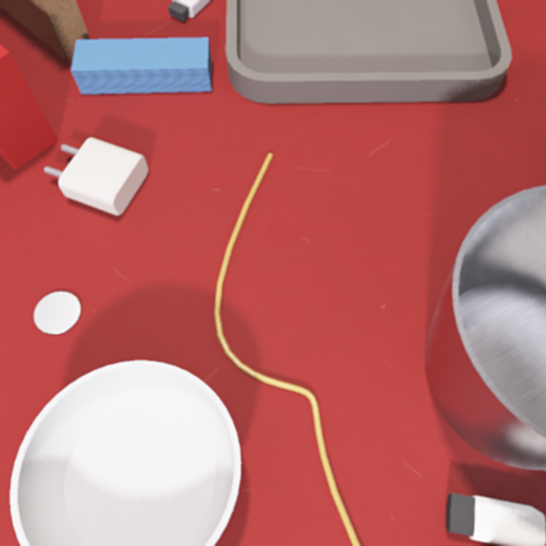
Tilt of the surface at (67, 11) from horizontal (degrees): 90 deg
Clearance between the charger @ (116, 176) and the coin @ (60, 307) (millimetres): 56 mm
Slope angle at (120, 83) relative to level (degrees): 90 deg
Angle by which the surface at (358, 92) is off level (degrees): 90 deg
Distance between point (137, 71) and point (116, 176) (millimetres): 87 mm
